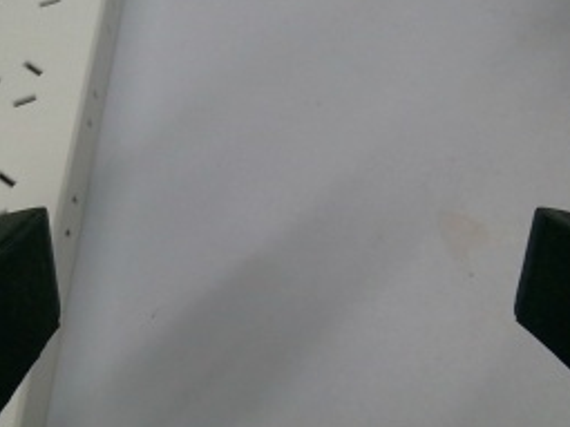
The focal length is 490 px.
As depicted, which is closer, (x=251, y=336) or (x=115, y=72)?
(x=251, y=336)

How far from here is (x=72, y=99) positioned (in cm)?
17.1

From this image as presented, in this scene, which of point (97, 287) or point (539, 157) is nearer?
point (97, 287)

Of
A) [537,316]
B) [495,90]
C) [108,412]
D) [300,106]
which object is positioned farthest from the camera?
[495,90]

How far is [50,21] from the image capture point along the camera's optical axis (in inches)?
7.06

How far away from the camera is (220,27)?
8.64 inches

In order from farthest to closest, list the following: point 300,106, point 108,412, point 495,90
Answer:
1. point 495,90
2. point 300,106
3. point 108,412

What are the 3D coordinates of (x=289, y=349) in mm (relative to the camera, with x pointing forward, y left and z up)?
(178, -1, -50)

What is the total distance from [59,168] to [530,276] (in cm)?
14.3

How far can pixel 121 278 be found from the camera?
0.18m

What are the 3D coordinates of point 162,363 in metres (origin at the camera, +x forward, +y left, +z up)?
(0.169, 0.044, -0.053)

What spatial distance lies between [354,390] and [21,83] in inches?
6.45

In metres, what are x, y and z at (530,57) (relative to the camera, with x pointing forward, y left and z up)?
(0.244, -0.119, 0.076)

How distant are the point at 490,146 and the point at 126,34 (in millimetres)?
169

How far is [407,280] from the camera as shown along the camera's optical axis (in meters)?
0.20

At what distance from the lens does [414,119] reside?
22.0 centimetres

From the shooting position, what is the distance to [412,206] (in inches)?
8.11

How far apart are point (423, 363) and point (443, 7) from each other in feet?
0.56

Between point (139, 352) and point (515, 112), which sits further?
point (515, 112)

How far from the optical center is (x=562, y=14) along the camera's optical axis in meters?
0.26

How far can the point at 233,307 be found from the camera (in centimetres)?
18.0

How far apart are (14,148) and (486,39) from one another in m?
0.22

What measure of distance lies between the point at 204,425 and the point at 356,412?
0.179 feet
